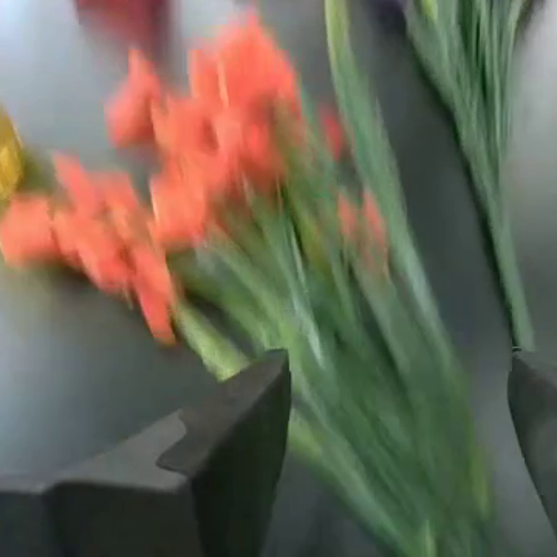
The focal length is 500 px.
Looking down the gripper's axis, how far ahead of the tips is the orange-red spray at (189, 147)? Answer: About 8.7 cm
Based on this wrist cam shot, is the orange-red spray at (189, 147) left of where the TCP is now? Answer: Yes
